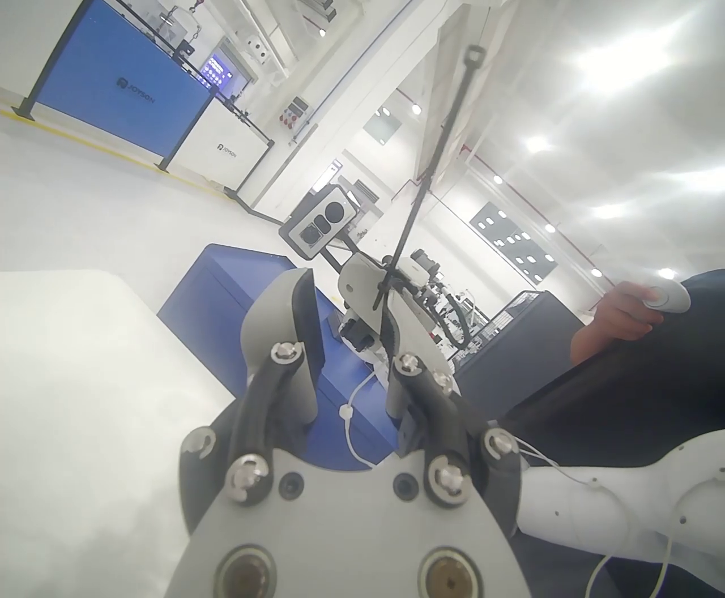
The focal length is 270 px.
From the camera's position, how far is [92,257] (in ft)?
4.827

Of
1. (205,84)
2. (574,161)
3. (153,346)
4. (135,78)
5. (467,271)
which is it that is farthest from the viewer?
(467,271)

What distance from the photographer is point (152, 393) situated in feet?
1.421

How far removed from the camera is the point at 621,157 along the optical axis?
367.4 centimetres

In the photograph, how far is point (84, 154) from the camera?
7.079ft

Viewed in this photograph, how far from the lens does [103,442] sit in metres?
0.331

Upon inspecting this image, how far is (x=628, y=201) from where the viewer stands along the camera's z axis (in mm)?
4085

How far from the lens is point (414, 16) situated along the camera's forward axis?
334.5cm

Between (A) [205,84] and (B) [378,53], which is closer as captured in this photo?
(A) [205,84]

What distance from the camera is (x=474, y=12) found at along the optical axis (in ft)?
12.008

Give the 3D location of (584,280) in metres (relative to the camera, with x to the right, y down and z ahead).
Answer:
(5.321, -0.421, 5.991)

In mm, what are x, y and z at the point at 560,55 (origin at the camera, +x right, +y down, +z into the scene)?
(2812, -3291, 3306)

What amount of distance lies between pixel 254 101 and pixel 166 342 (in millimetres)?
5034

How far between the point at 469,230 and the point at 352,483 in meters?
7.269

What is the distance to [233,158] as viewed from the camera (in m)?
3.874

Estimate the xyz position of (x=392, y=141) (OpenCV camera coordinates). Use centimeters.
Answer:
(92.9, -364.0, 620.3)

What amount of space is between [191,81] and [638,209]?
656.5 centimetres

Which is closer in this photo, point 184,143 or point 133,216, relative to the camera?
point 133,216

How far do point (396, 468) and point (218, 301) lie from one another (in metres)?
0.649

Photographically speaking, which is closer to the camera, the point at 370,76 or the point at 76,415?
the point at 76,415

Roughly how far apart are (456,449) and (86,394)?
1.649 ft

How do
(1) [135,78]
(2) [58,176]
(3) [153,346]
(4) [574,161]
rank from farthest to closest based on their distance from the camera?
(4) [574,161] > (1) [135,78] > (2) [58,176] > (3) [153,346]

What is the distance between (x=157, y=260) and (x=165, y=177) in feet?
6.343
